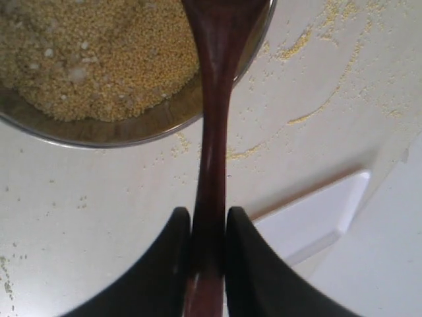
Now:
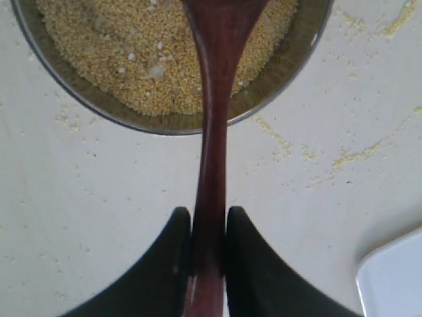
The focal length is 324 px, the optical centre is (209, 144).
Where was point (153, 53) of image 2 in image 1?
[75, 52]
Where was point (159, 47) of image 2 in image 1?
[84, 47]
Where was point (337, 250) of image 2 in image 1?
hidden
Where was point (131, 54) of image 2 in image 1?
[49, 50]
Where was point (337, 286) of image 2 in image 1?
hidden
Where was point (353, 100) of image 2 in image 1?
[246, 109]
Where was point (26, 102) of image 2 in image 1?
out of view
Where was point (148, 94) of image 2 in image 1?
[63, 97]
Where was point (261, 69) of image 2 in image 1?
[185, 84]
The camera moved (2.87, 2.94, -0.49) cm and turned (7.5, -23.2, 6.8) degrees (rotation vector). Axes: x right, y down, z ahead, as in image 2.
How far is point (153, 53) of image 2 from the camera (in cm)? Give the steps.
Same point in image 1: (75, 52)
Lens distortion: small
With the camera's turn undone = (75, 52) rotated by (-7.5, 23.2, -6.8) degrees = (208, 110)
Shift in y = 110 − 53 = 57 px
Pixels from centre = 110 − 144 = -34 px
Depth = (focal length × move down − pixels from centre × move ahead) ÷ shift = (324 × 2.94 − (-34) × (-0.49)) ÷ 57 = (952.56 − 16.66) ÷ 57 = 935.9 ÷ 57 = 16.4 cm
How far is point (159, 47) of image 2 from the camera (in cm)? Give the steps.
Same point in image 1: (84, 47)
Lens distortion: small
With the camera's turn undone = (84, 47) rotated by (-7.5, 23.2, -6.8) degrees = (215, 104)
Shift in y = 104 − 47 = 57 px
Pixels from centre = 104 − 144 = -40 px
Depth = (focal length × move down − pixels from centre × move ahead) ÷ shift = (324 × 2.94 − (-40) × (-0.49)) ÷ 57 = (952.56 − 19.6) ÷ 57 = 932.96 ÷ 57 = 16.4 cm
